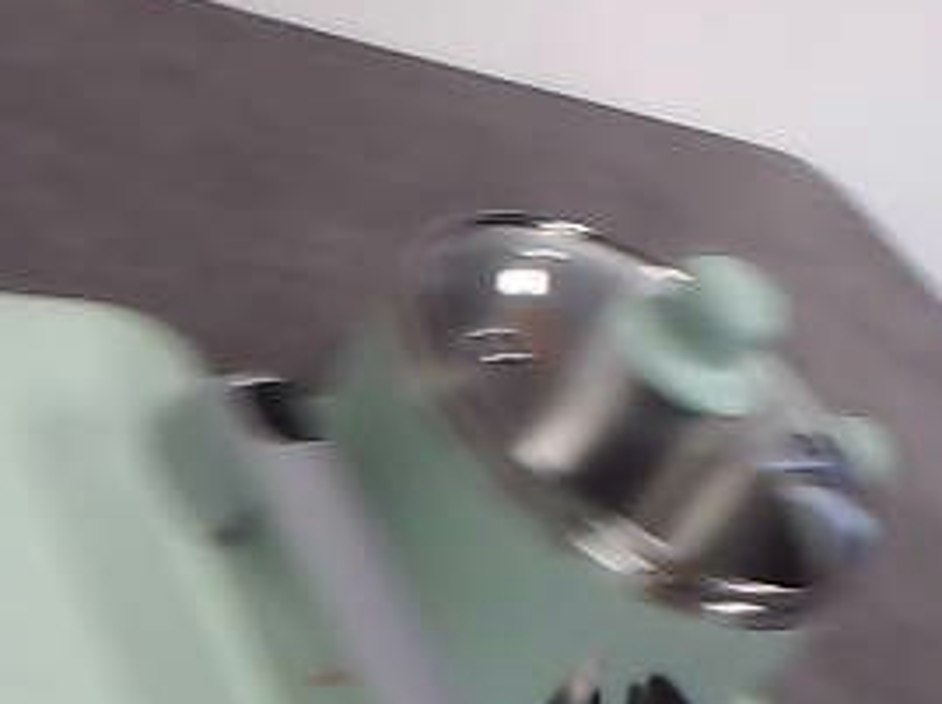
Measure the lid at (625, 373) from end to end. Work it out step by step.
Physical size ≈ 15.0 cm
Edge pixels: (469, 217), (833, 581)
Size in the image = sqrt((833 - 469)^2 + (581 - 217)^2) = 515 px
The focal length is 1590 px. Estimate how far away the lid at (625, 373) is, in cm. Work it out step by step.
Depth = focal length * physical size / size in the image = 1590 * 15.0 / 515 = 46.3 cm
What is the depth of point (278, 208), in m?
0.72
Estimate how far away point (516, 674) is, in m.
0.41
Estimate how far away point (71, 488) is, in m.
0.38
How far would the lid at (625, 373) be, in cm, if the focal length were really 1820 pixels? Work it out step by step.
Depth = focal length * physical size / size in the image = 1820 * 15.0 / 515 = 53.0 cm
